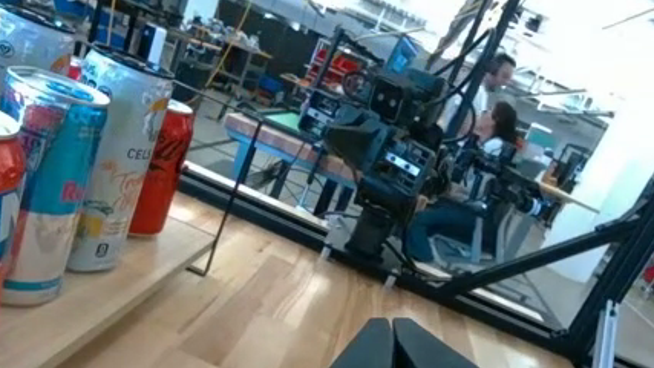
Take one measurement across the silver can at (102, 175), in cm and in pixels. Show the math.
Actual size ≈ 15.4 cm
Edge pixels: (79, 270), (132, 57)
Size in pixels = sqrt((132 - 79)^2 + (270 - 57)^2) = 219 px
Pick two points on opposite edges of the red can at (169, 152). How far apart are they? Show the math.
Actual size ≈ 12.3 cm
Edge pixels: (144, 234), (185, 104)
Size in pixels = sqrt((185 - 144)^2 + (234 - 104)^2) = 136 px
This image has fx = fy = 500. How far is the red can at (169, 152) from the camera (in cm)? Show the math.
Depth = focal length * actual size / size in pixels = 500 * 12.3 / 136 = 45.2 cm
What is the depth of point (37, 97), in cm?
25.8
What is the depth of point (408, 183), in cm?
57.2
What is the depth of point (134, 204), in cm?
37.1
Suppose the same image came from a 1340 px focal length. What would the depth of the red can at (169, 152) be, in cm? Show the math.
Depth = focal length * actual size / size in pixels = 1340 * 12.3 / 136 = 121.2 cm
